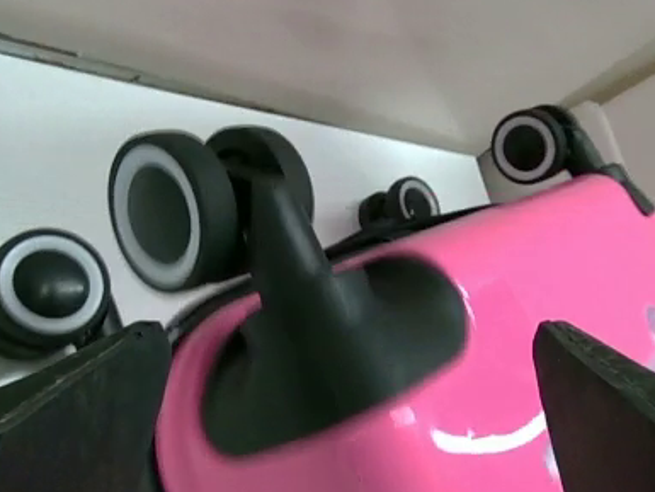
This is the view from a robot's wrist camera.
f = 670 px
Q: Not the pixel distance, the real one: how far is the spot at (259, 99) from the spot at (119, 67) (cm)? Round it.
A: 12 cm.
Q: Is the distance from the camera to the spot at (119, 77) greater than the distance to the spot at (259, 99)? (Y/N)
A: N.
Q: Am I right that the spot at (119, 67) is closer to the camera than the spot at (293, 433), or not? (Y/N)
A: N.
Q: the spot at (410, 150) or the spot at (189, 385) nearer to camera
A: The spot at (189, 385).
Q: How much distance separates the camera from the spot at (606, 150) (cm)? Round it.
A: 72 cm.
